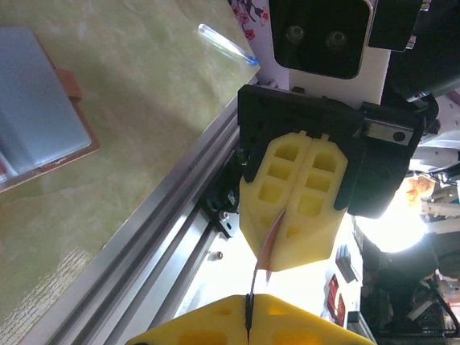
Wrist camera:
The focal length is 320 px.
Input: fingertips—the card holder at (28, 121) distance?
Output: About 0.220 m
